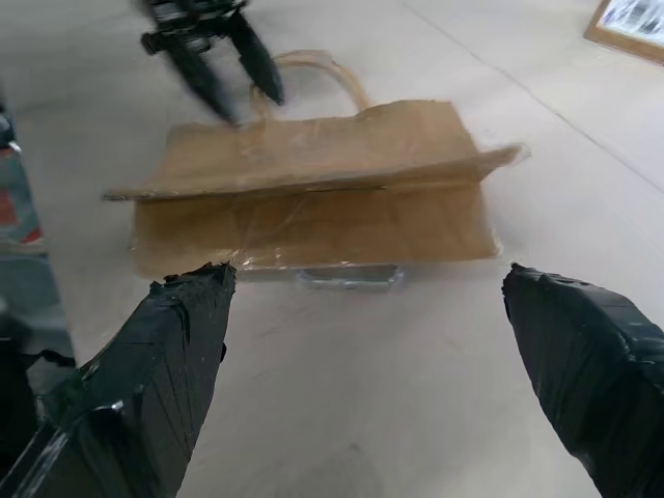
Question: Give me the direct distance from the surface at 217,151 to the surface at 286,229.
[A] 4 inches
[B] 3 inches
[C] 2 inches
Answer: B

Question: Give me the direct distance from the surface at 267,246 to the surface at 431,237.
[A] 5 inches
[B] 4 inches
[C] 8 inches
Answer: B

Question: Give me the direct distance from the surface at 165,402 to the surface at 588,425.
[A] 3 inches
[B] 5 inches
Answer: A

Question: Compare the surface at 165,402 with the surface at 431,237: which one is closer to the camera?
[A] the surface at 431,237
[B] the surface at 165,402
Answer: B

Question: How far does the surface at 588,425 lie from the point of view of this shot?
[A] 5 inches
[B] 1 inch
[C] 3 inches
Answer: C

